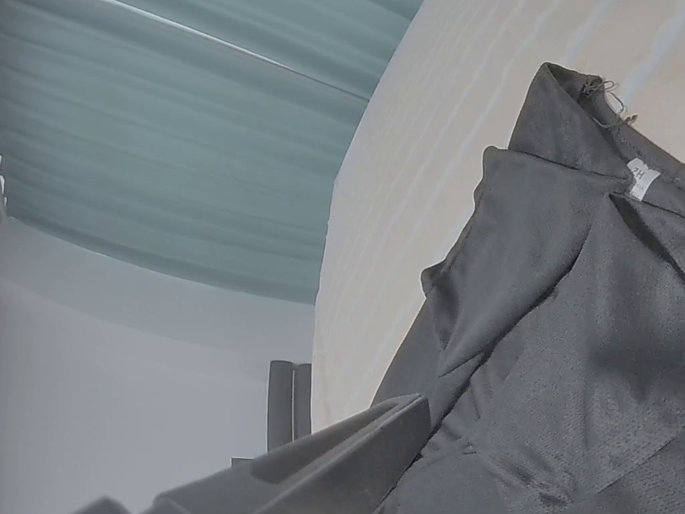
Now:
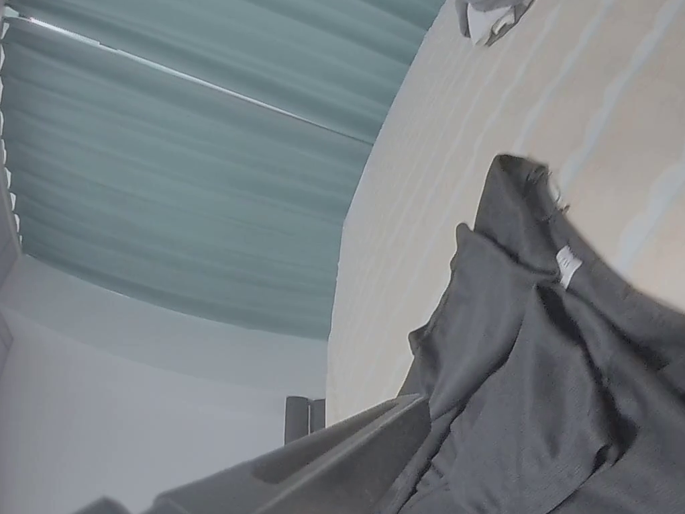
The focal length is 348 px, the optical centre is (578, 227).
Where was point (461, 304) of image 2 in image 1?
[489, 234]
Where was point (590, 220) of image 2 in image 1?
[666, 129]
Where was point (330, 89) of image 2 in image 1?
[327, 42]
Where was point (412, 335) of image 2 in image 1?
[426, 273]
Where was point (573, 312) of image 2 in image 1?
[655, 224]
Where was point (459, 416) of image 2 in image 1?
[484, 365]
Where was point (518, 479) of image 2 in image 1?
[581, 433]
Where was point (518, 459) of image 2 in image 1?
[583, 408]
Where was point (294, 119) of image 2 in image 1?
[288, 72]
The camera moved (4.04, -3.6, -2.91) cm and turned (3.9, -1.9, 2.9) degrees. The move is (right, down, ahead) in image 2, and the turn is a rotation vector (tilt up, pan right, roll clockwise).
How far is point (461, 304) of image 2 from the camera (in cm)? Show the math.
In image 1: (489, 234)
Lens distortion: small
Corrected for the turn = (489, 234) rotated by (-3.9, 1.9, -2.9) degrees = (502, 262)
Disparity in y = 262 - 304 = -42 px
Pixels from centre = 262 - 227 = 35 px
Depth = (focal length · move down - pixels from centre · move ahead) / disparity = (348 · (-3.6) - 35 · (-2.91)) / (-42) = (-1252.8 - (-101.85)) / (-42) = -1150.95 / (-42) = 27.4 cm
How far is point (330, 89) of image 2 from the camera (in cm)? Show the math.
In image 1: (327, 42)
Lens distortion: too large to triangulate
Depth by eye ≈ 129.4 cm
